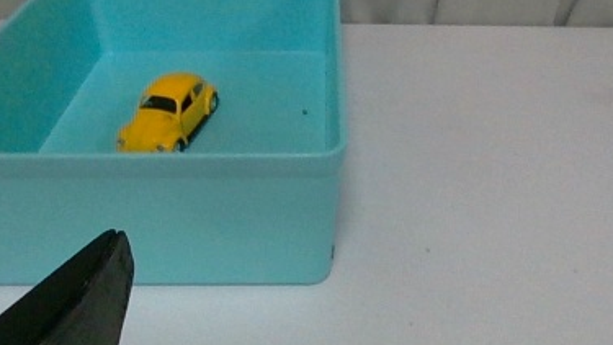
Is the yellow beetle toy located at (x=169, y=112) left or right of the robot hand?
left
Forward distance along the tool axis, fingertips to the yellow beetle toy located at (x=169, y=112)?
349 millimetres
